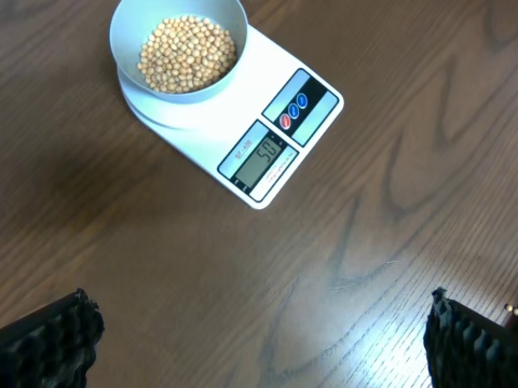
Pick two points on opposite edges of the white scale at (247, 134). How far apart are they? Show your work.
Physical size ≈ 15.2 cm
Opposite edges: (182, 152), (270, 40)
Apparent size = √((270 - 182)² + (152 - 40)²) = 142 px
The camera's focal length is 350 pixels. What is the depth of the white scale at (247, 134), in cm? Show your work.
Distance from the camera = focal length × physical size / apparent size = 350 × 15.2 / 142 = 37.5 cm
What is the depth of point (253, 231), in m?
0.36
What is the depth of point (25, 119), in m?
0.37
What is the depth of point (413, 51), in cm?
40.3
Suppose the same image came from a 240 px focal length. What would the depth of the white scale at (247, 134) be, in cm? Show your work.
Distance from the camera = focal length × physical size / apparent size = 240 × 15.2 / 142 = 25.7 cm
